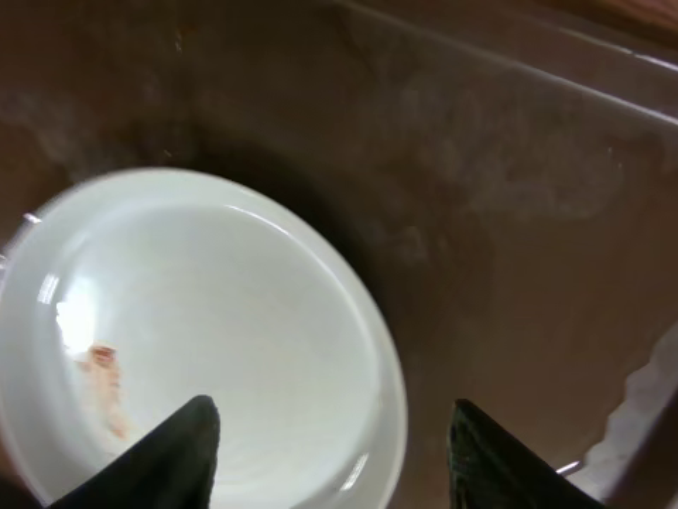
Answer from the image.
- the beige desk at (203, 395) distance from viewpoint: Beige desk not found
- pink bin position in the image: No pink bin in view
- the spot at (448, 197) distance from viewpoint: 0.18 metres
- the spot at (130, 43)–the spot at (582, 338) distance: 0.22 metres
